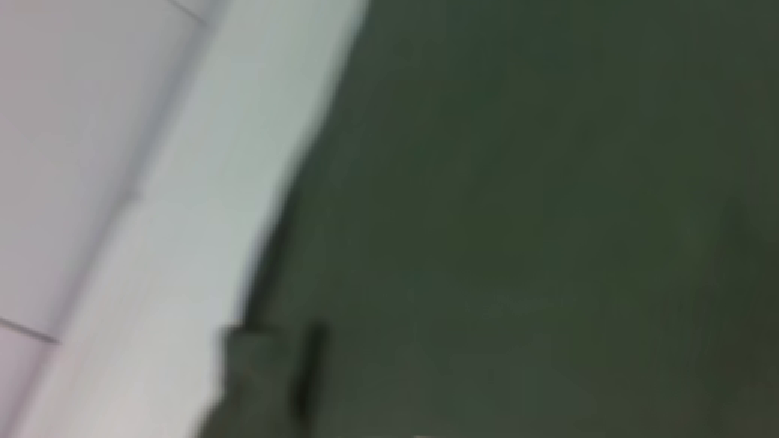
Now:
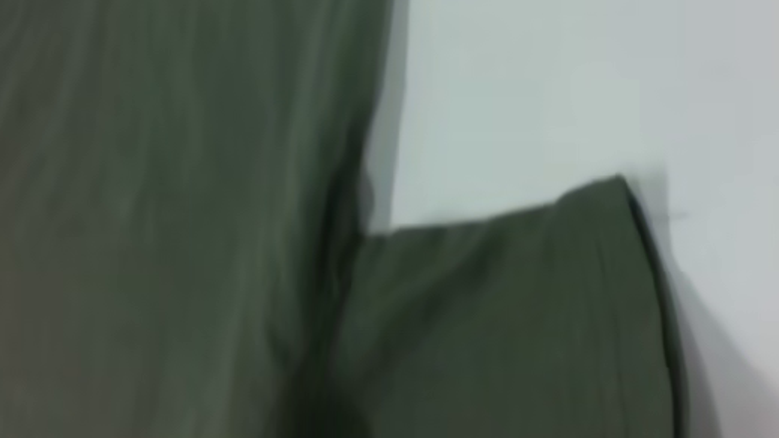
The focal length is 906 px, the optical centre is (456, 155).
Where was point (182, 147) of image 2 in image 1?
[762, 197]
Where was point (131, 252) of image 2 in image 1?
[704, 290]
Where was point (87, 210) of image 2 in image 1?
[655, 238]
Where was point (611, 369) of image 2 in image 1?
out of view
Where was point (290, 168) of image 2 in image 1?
out of view
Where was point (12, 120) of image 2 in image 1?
[575, 137]
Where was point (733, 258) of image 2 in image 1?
out of view
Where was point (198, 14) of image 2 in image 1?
out of view
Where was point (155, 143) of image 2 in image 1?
[730, 187]
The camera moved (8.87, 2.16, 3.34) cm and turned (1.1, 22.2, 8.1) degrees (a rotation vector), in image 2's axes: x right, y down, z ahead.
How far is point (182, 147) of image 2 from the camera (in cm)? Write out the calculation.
In image 1: (762, 197)
Lens distortion: small
With the camera's turn undone = (762, 197) rotated by (-1.1, -22.2, -8.1) degrees = (405, 195)
Shift in x = 405 - 182 = 223 px
Pixels from centre = 405 - 456 = -51 px
Depth = (focal length * move right - pixels from centre * move ahead) / shift = (906 * 8.87 - (-51) * 3.34) / 223 = (8036.22 - (-170.34)) / 223 = 8206.56 / 223 = 36.8 cm
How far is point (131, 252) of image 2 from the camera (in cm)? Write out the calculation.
In image 1: (704, 290)
Lens distortion: small
With the camera's turn undone = (704, 290) rotated by (-1.1, -22.2, -8.1) degrees = (365, 293)
Shift in x = 365 - 131 = 234 px
Pixels from centre = 365 - 456 = -91 px
Depth = (focal length * move right - pixels from centre * move ahead) / shift = (906 * 8.87 - (-91) * 3.34) / 234 = (8036.22 - (-303.94)) / 234 = 8340.16 / 234 = 35.6 cm
